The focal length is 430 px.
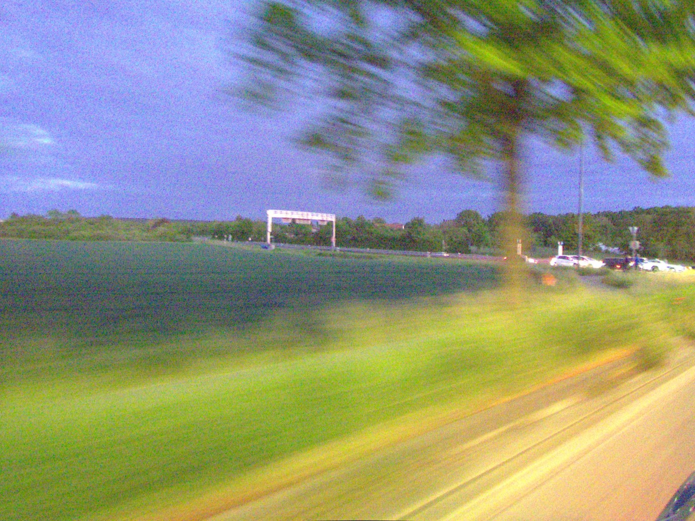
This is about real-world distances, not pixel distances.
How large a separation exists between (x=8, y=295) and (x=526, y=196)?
24.1 meters

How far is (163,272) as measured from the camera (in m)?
35.4

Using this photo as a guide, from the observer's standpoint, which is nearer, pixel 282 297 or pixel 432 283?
pixel 282 297

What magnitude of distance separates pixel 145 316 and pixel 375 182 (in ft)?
35.1

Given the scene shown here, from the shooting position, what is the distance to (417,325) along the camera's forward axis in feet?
48.5

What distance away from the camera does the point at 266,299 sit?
20.0 metres

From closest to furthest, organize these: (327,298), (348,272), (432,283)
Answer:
1. (327,298)
2. (432,283)
3. (348,272)

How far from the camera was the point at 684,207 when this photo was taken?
74.9 m

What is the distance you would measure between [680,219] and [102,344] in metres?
90.4

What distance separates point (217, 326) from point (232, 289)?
30.5ft

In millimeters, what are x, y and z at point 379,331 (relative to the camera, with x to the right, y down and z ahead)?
(1035, 2203, 13785)

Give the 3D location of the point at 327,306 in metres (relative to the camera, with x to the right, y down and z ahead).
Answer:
(-0.81, 1.82, 17.67)

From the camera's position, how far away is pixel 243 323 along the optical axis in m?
14.1

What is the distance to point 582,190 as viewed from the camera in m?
38.8

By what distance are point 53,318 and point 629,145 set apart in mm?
17169

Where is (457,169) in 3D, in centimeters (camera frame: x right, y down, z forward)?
(207, -164, 802)

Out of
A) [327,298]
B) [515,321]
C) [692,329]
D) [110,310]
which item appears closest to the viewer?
[515,321]

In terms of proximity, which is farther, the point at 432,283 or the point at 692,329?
the point at 432,283

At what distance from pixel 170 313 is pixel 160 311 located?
759mm

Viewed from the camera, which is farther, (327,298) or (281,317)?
(327,298)

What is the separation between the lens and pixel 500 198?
20.8 ft

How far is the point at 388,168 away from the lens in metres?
8.31

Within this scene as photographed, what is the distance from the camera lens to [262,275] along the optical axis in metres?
32.8
